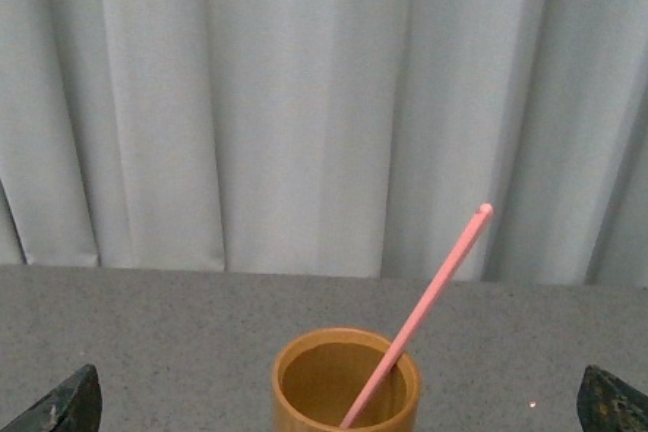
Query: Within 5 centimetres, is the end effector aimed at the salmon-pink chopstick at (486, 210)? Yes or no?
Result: No
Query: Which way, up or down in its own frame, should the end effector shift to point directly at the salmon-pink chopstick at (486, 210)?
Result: Down
